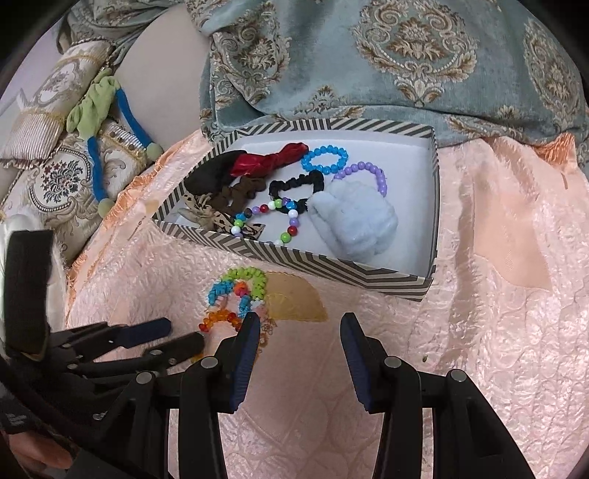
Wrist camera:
distant one of the point at (317, 262), the point at (324, 147) = The point at (324, 147).
the point at (181, 246)-the point at (180, 175) closer to camera = The point at (181, 246).
proximity winner the point at (420, 270) vs the point at (308, 135) = The point at (420, 270).
lens-to-point at (323, 306) distance = 16.9cm.
spatial distance the point at (420, 270) to the point at (180, 175) = 45.2cm.
